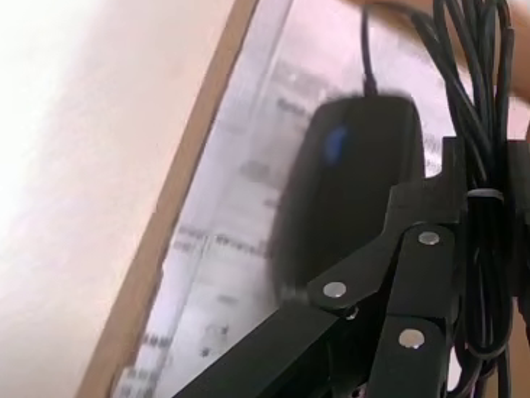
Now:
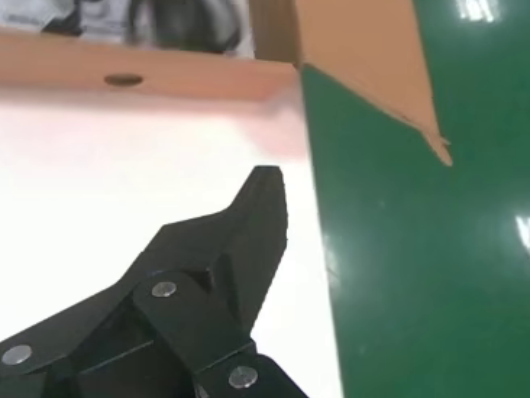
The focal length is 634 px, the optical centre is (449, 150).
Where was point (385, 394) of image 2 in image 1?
out of view
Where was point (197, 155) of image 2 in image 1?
out of view
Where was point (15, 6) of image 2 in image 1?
out of view
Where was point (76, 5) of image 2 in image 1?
out of view
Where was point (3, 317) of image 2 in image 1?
out of view
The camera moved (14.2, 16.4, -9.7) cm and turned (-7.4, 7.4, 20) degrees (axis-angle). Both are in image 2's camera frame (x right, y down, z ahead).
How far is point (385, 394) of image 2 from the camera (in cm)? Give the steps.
In image 1: out of view, so can't triangulate
Depth by eye ≈ 42.5 cm
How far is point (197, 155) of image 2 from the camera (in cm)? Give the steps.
In image 1: out of view, so can't triangulate
Depth by eye ≈ 35.7 cm
